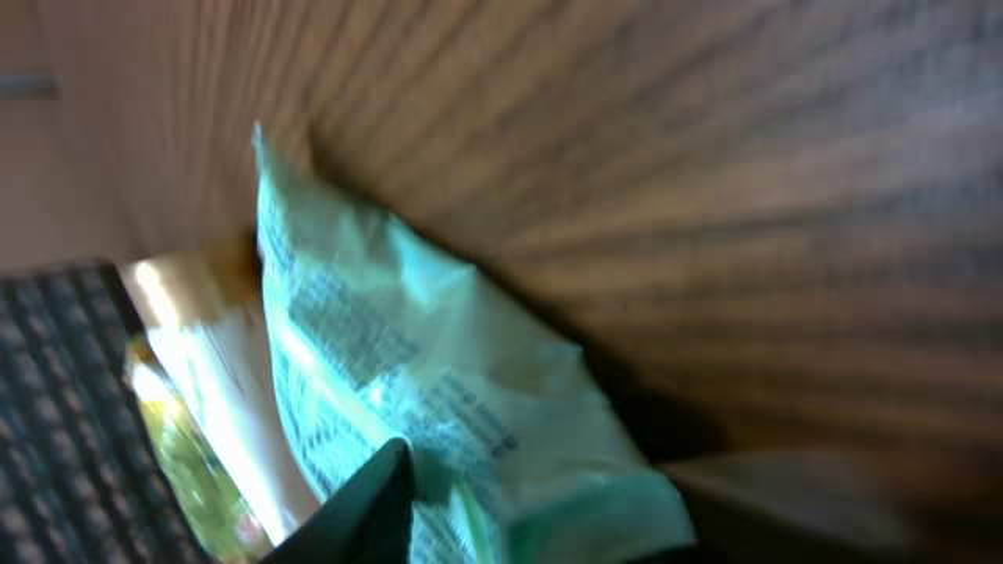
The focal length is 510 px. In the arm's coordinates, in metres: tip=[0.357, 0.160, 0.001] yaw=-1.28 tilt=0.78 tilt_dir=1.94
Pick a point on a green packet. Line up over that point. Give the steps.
Green packet: pixel (416, 359)
Going straight down, the gripper lands at: (495, 466)
Error right in the image ≈ -0.018 m
Error up in the image ≈ 0.016 m
Image right, in the arm's axes = (cos(yaw), sin(yaw)) = (cos(-1.28), sin(-1.28)) = (0.287, -0.958)
Image up, in the arm's axes = (-sin(yaw), cos(yaw)) = (0.958, 0.287)
Move = error right × image right + error up × image up = -0.018 × (0.287, -0.958) + 0.016 × (0.958, 0.287) = (0.010, 0.022) m
New position = tip + move = (0.357, 0.160) + (0.010, 0.022) = (0.367, 0.182) m
Length of the move = √(0.010² + 0.022²) = 0.024 m
Lined up before the move (within 0.02 m)? 0.024 ≥ 0.02, so no
